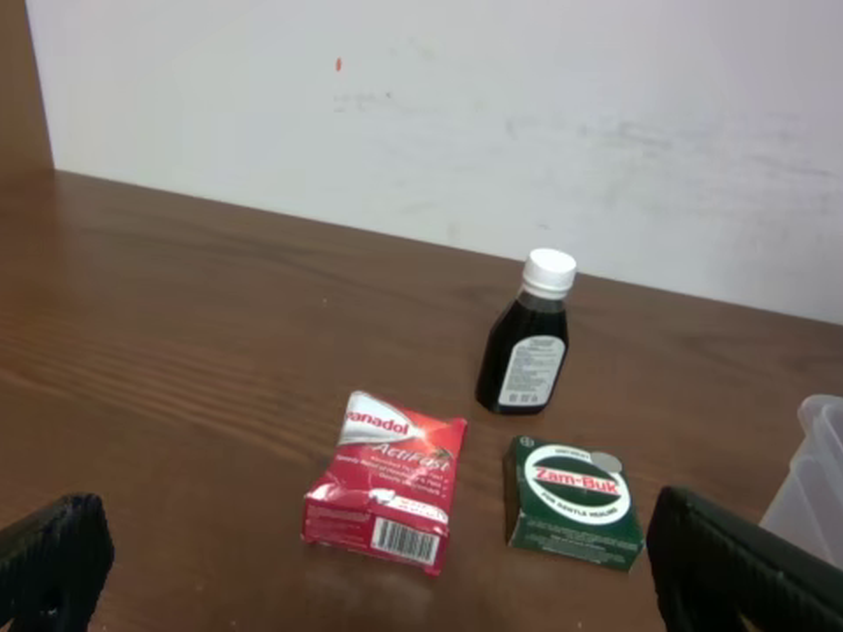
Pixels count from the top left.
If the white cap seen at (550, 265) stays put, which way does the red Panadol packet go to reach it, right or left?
Right.
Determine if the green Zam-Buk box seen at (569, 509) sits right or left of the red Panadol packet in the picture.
Right.
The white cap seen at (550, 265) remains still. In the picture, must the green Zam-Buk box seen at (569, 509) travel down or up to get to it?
Up.
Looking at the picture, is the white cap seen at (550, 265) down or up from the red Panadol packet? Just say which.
Up.
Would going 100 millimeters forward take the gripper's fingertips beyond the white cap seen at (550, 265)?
No.
